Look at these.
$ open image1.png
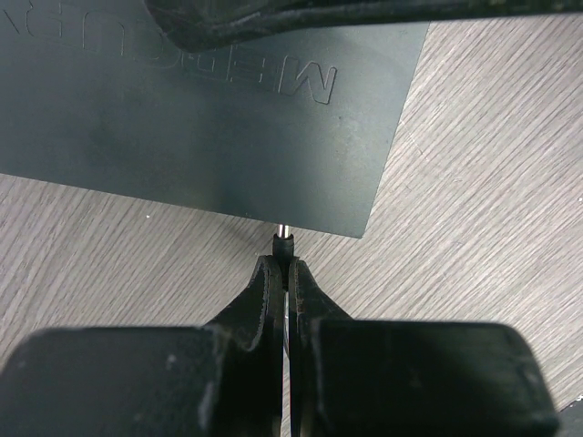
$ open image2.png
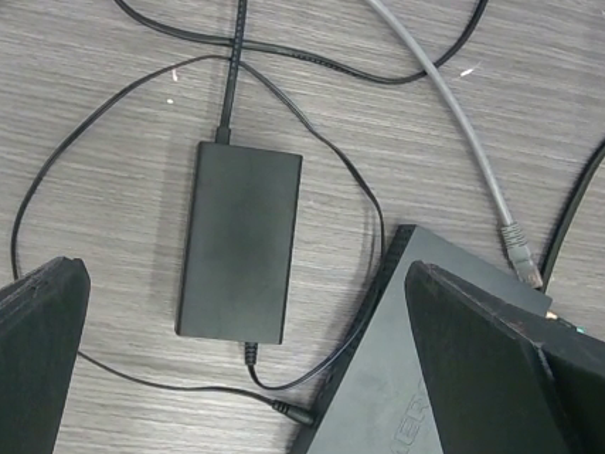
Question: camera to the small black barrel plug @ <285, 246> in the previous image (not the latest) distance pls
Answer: Around 0.134 m.

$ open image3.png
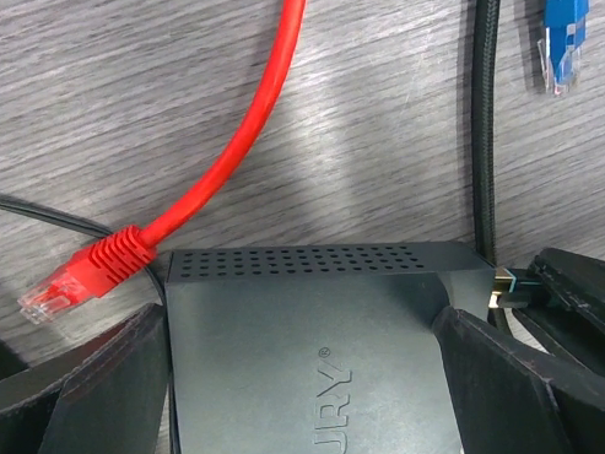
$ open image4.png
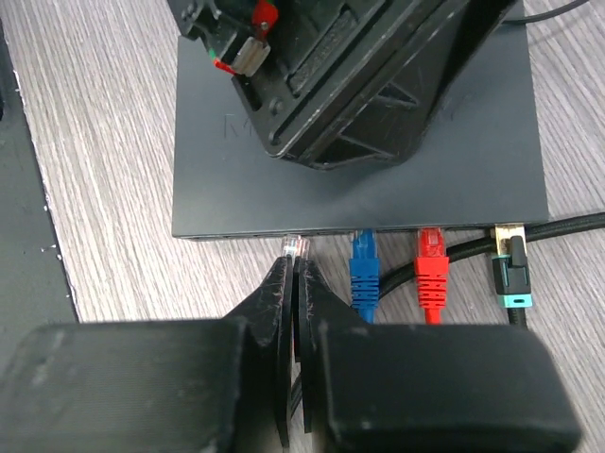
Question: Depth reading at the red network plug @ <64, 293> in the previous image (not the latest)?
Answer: Around 0.144 m.

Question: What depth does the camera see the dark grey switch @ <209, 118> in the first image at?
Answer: Around 0.113 m.

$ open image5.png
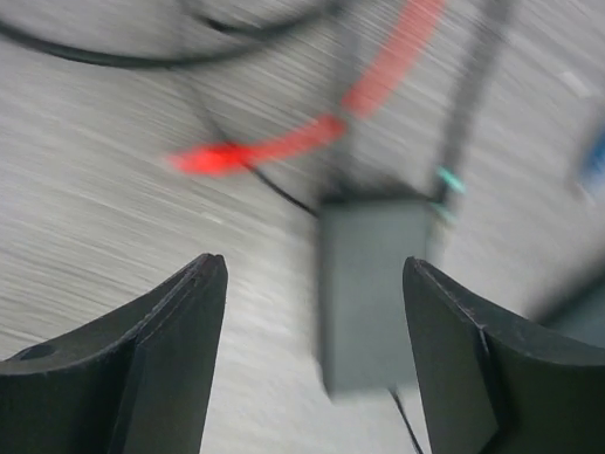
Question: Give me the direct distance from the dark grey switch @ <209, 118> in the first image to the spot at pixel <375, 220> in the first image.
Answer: Around 0.083 m.

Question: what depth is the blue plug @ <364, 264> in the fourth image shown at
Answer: Around 0.159 m.

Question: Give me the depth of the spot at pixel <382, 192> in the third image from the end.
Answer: Around 0.158 m.

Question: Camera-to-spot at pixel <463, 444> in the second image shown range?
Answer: Around 0.115 m.

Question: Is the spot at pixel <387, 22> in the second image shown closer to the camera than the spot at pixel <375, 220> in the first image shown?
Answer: No.

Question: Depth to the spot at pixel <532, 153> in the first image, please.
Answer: Around 0.149 m.

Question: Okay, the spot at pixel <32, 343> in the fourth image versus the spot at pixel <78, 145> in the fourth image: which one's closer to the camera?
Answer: The spot at pixel <32, 343> in the fourth image.

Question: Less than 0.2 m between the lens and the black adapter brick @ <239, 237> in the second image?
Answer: No.

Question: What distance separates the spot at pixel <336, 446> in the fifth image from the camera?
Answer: Around 0.290 m.

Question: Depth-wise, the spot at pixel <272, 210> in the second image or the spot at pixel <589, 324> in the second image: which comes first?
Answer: The spot at pixel <272, 210> in the second image.

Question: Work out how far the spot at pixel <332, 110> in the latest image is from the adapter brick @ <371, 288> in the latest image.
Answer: Around 0.095 m.

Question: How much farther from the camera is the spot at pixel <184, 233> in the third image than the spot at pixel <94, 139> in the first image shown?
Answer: 0.039 m.

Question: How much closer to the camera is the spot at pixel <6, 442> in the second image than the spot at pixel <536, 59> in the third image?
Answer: 0.053 m.

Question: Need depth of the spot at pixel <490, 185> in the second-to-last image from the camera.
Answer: Around 0.150 m.

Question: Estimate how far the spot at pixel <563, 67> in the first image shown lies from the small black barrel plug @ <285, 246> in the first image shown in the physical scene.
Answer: Around 0.127 m.

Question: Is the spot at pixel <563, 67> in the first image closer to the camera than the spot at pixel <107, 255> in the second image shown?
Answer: Yes.

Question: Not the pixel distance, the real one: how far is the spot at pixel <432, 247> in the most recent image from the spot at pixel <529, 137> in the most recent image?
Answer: Around 0.091 m.

